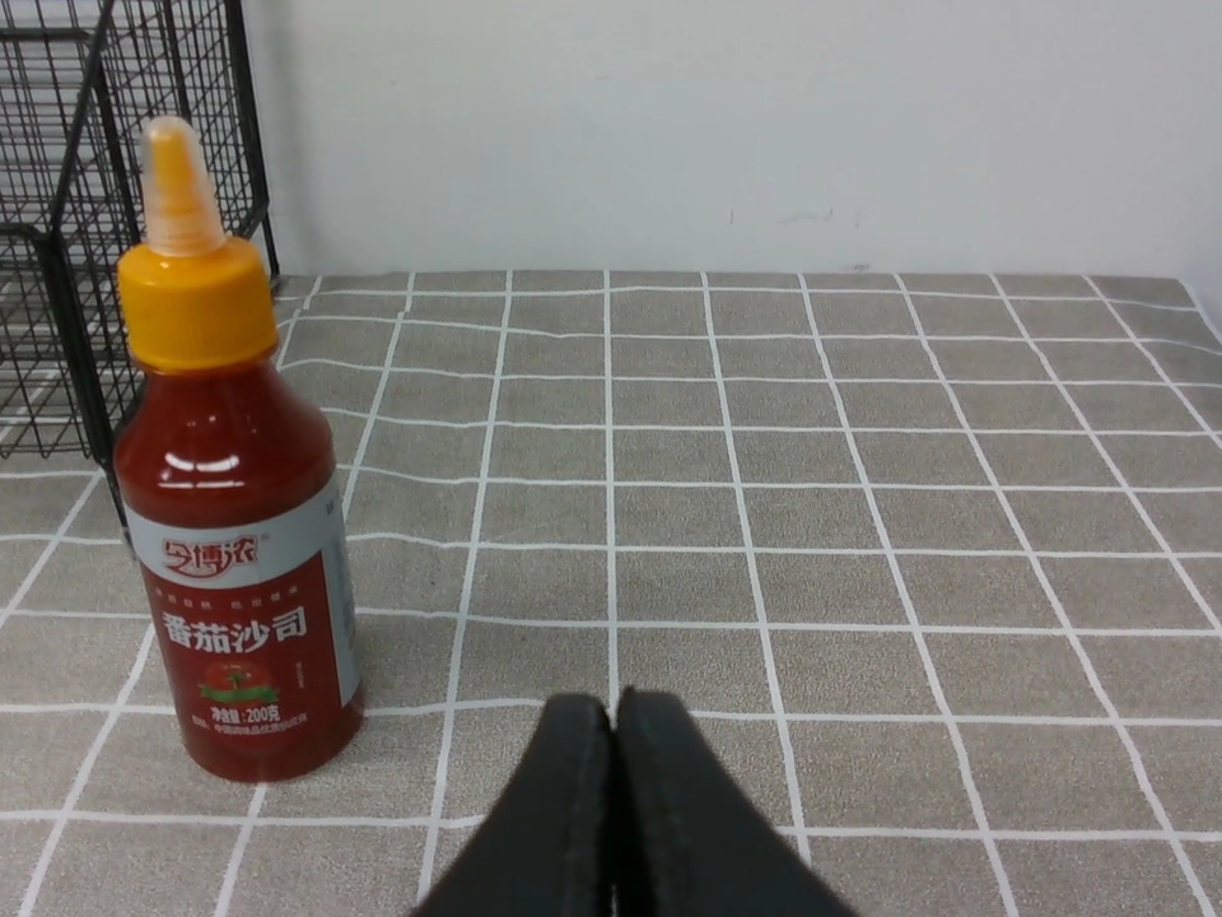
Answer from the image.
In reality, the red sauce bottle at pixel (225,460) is 51 millimetres wide.
